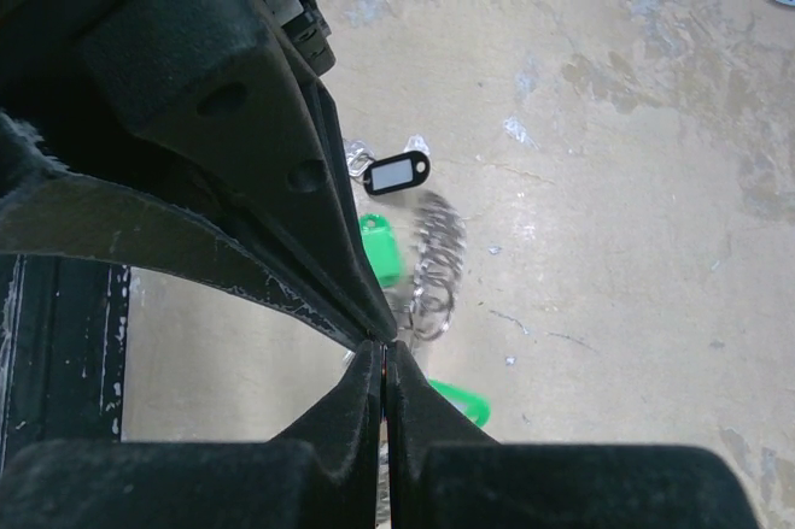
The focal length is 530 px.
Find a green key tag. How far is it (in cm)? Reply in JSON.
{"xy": [378, 235], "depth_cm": 33.0}
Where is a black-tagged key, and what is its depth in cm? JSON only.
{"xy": [396, 174], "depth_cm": 32.2}
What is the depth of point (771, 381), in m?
0.332
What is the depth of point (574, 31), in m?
0.372
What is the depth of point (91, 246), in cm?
8.9
